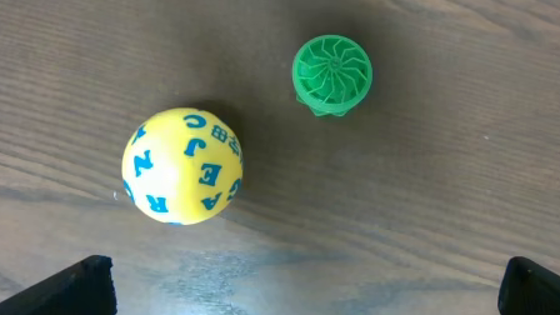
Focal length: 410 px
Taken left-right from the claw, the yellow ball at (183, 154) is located 5.9 cm to the left.
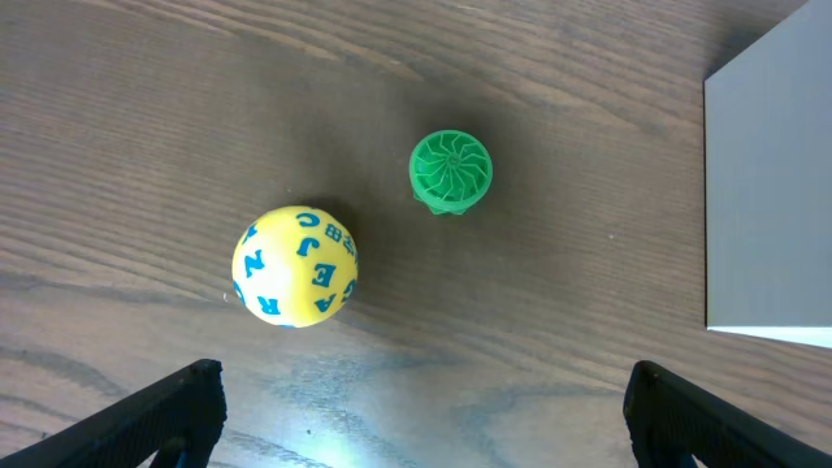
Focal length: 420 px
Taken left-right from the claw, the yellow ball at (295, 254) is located 5.9 cm to the left.
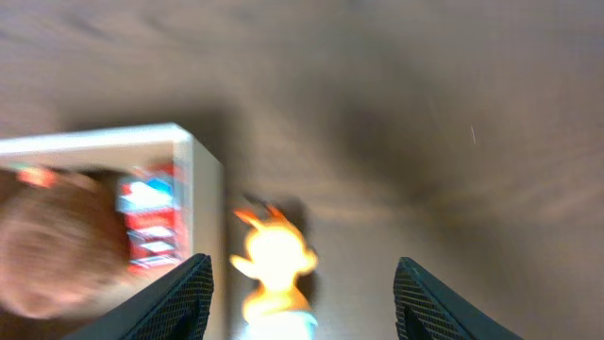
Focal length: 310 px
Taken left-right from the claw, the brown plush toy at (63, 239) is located 17.4 cm to the left.
